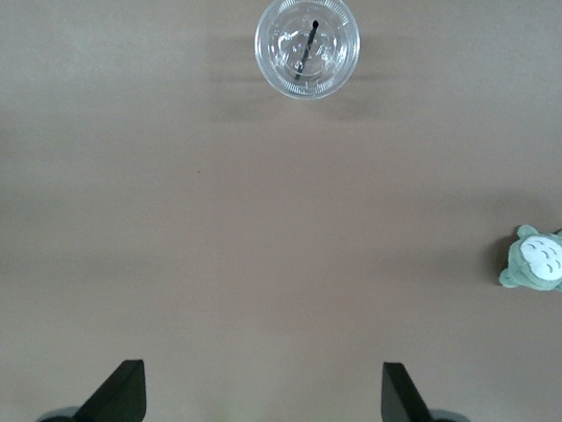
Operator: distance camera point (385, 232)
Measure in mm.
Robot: Estimated at 574 mm.
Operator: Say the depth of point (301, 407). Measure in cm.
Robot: Approximately 65.6 cm.
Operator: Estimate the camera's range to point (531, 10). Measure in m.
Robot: 0.495 m.
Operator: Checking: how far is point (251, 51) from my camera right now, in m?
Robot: Close to 0.523 m.
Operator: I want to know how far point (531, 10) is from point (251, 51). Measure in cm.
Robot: Around 35.2 cm.
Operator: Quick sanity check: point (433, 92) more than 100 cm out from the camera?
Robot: No
